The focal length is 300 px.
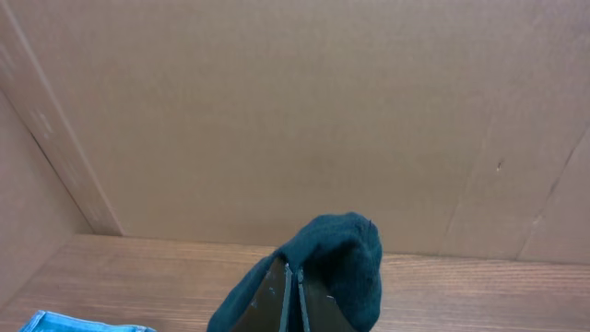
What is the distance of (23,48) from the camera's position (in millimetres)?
437

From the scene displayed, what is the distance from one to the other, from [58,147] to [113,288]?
0.28 m

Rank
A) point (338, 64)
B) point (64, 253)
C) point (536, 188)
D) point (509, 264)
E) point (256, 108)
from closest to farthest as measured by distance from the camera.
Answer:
point (338, 64)
point (256, 108)
point (536, 188)
point (509, 264)
point (64, 253)

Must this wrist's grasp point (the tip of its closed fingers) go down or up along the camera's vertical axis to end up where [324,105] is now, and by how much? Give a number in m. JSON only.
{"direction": "up", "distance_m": 0.123}

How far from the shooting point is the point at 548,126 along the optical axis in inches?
16.98

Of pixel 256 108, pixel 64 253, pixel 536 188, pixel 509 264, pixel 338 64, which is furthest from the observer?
pixel 64 253

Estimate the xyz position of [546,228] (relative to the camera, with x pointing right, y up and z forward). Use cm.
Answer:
(44.9, -11.1, 53.1)

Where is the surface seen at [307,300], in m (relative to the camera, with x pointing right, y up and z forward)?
(0.003, -0.029, 0.065)

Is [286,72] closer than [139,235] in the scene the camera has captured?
Yes

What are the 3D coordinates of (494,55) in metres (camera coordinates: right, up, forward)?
(0.257, 0.143, 0.383)

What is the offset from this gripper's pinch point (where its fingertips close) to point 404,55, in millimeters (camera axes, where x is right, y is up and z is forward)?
(144, 179, 298)

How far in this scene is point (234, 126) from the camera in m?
0.48

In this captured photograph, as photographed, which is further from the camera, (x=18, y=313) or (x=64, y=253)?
(x=64, y=253)

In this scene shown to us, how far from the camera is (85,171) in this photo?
56.5 cm

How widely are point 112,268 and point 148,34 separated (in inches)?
18.01

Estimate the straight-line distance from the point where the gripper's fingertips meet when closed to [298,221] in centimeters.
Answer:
49.1

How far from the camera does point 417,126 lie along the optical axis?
44.8 centimetres

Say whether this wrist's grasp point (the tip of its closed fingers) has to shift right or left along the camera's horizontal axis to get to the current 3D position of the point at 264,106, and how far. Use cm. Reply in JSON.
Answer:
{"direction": "left", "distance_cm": 4.7}

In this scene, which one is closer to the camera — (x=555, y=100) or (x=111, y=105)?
(x=555, y=100)

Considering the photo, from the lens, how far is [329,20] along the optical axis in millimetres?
377

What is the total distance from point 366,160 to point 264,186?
0.610 ft

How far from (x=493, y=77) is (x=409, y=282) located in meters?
0.37

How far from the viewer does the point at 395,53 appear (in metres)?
0.39

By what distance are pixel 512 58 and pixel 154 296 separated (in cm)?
67.3

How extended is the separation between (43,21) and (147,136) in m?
0.20

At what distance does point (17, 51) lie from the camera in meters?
0.44

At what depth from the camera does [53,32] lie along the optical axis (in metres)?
0.42
